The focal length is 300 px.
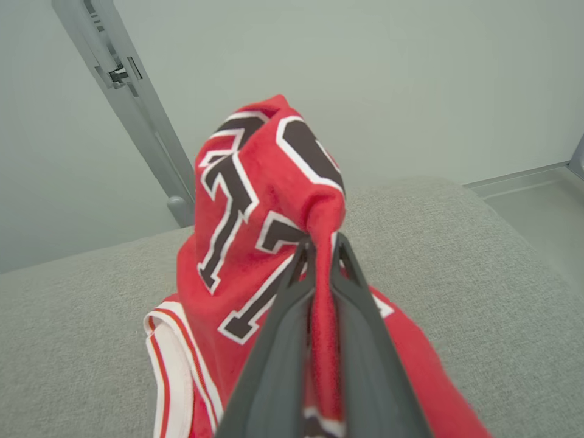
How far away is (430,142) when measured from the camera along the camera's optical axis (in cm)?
66.9

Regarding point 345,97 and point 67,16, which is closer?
point 67,16

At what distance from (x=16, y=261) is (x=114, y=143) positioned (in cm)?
39.9

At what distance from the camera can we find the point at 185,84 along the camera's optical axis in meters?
0.516

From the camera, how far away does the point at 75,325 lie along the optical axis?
0.931 feet

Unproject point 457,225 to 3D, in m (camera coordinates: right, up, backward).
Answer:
(0.179, -0.008, -0.312)

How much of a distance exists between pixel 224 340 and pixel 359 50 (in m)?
0.548

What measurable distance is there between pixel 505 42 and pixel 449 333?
0.616 meters

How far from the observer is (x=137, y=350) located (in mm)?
253

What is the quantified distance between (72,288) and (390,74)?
1.954ft

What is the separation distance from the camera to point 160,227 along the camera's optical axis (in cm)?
69.2

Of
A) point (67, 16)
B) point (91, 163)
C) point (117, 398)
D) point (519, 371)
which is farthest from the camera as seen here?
point (91, 163)

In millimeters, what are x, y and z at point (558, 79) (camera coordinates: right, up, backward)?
(598, 315, -611)

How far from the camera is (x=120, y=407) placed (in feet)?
0.724

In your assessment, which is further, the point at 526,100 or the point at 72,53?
the point at 526,100

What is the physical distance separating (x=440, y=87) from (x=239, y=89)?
402 mm

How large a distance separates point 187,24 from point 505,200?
0.891 m

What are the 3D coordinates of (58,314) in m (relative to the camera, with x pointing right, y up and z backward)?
(-0.230, -0.094, -0.299)

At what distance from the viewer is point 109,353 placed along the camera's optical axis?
0.839ft

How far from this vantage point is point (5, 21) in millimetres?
414

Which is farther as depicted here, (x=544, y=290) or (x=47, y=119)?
(x=47, y=119)

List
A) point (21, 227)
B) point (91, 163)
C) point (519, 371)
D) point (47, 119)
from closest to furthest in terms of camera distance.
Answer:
point (519, 371), point (47, 119), point (91, 163), point (21, 227)

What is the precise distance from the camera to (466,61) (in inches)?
21.94
